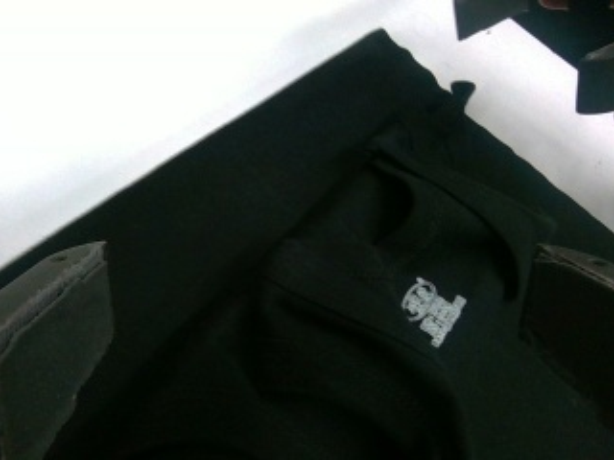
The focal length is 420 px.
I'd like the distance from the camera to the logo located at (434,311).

About 206 mm.

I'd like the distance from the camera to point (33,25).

About 198 mm.

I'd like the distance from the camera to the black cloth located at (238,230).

About 183 mm.

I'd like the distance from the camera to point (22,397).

About 56 mm.

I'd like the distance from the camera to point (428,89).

About 314 mm.

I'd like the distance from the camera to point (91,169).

About 171 mm.

